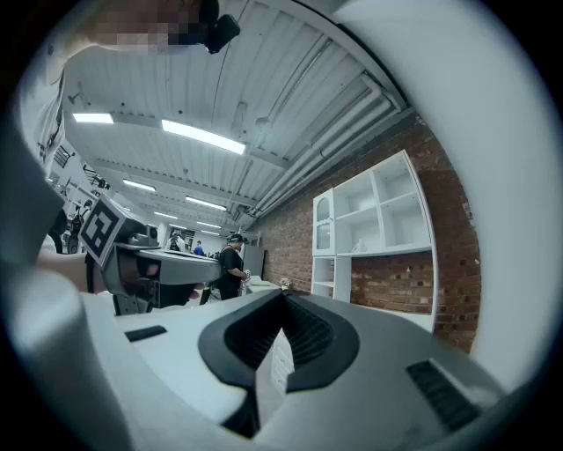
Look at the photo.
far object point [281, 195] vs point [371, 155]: point [281, 195]
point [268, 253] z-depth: 3.04 m
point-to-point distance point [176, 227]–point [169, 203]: 0.95 m
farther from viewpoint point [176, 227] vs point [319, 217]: point [176, 227]
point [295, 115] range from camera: 1.42 m
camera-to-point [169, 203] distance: 3.78 m
